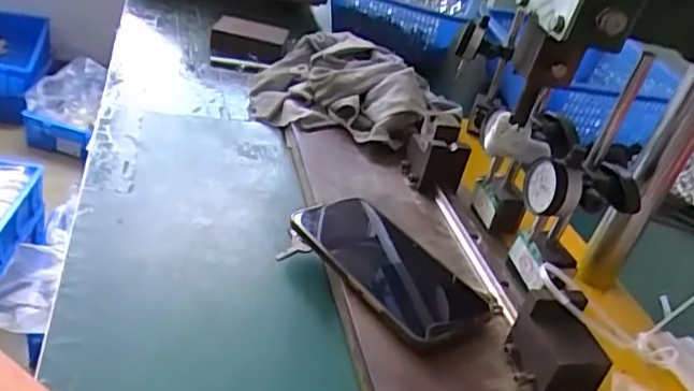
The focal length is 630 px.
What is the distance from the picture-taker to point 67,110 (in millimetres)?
2078

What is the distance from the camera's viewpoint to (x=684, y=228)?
0.654 m

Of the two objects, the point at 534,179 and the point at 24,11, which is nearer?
the point at 534,179

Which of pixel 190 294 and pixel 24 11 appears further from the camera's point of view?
pixel 24 11

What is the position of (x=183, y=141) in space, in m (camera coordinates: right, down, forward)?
(-0.165, -0.055, 0.630)

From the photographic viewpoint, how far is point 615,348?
0.430 m

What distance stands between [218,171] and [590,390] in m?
0.364

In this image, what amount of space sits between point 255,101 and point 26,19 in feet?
6.907

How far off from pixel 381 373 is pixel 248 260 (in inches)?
6.02

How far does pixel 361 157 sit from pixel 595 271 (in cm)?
24.1

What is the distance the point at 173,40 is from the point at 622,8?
0.783m

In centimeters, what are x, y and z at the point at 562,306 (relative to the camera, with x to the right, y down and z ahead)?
(13.9, 7.2, 40.5)

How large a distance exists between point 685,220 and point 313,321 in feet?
1.397

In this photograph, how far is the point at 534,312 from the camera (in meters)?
0.409

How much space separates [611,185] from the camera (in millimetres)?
436

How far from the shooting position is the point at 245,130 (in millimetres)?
690

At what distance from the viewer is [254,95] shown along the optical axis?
73.6 centimetres

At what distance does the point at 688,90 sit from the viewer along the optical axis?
441mm

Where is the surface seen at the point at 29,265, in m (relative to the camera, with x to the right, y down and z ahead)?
(-0.636, 0.141, 1.257)

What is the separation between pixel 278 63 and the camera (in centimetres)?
77.0

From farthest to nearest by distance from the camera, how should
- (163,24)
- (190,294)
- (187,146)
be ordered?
(163,24) → (187,146) → (190,294)

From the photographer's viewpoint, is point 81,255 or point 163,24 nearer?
point 81,255

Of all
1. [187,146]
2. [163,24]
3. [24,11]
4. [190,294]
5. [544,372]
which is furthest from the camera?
[24,11]
